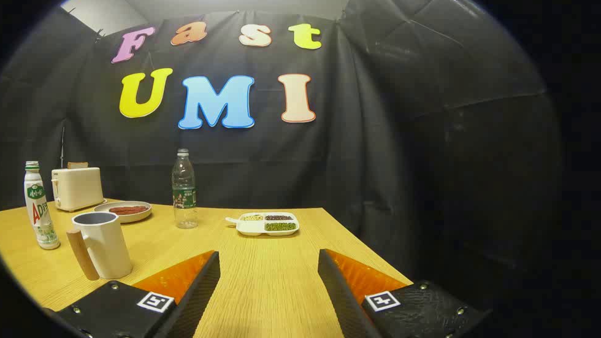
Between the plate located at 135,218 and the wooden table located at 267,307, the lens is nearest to the wooden table.
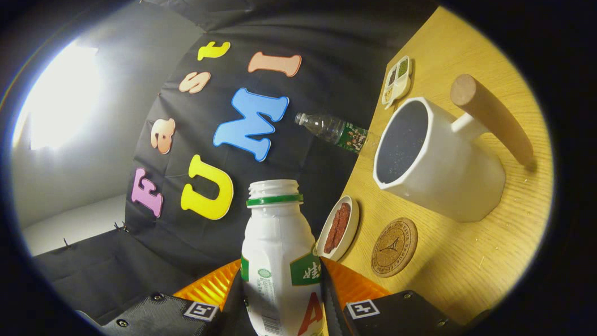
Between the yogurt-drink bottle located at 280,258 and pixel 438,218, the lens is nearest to the yogurt-drink bottle located at 280,258.
